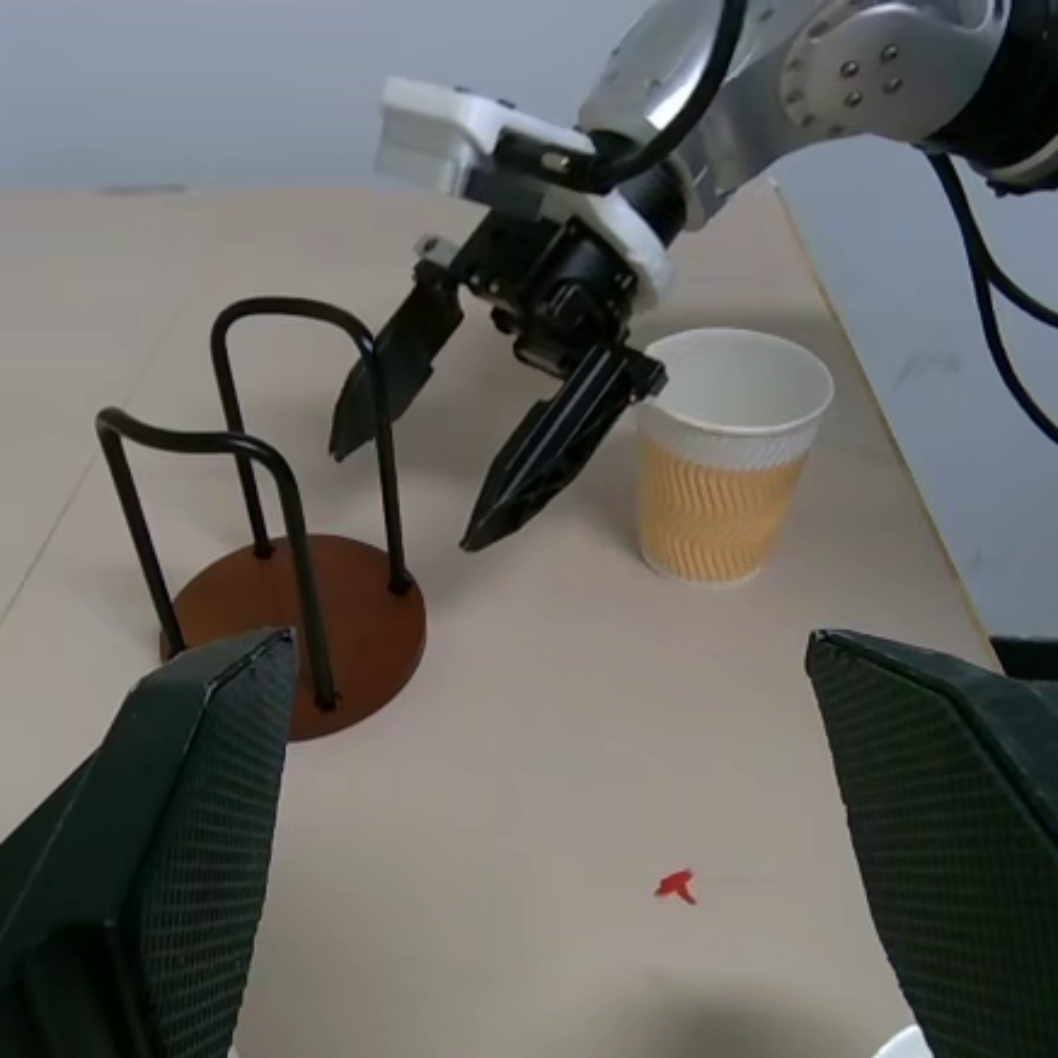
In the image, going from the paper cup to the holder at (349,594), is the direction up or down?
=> Down.
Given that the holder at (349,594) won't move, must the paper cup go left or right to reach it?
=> Left.
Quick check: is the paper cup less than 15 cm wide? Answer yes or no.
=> Yes.
